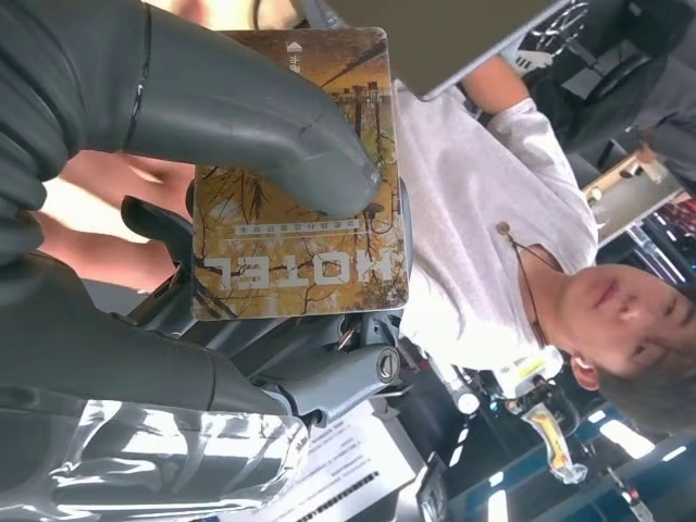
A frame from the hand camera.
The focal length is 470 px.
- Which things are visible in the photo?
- Robotic fingers, a patterned card, a person, a necklace, printed paper, ceiling lights
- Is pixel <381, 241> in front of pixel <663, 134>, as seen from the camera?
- yes
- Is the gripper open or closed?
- The gripper is closed on an object.
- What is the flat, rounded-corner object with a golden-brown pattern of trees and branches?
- It is a hotel card, most likely a room key card.
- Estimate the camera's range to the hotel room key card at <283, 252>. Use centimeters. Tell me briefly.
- 12.2 cm from the camera.
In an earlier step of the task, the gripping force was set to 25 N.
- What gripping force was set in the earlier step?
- The gripping force was set to 25 N.
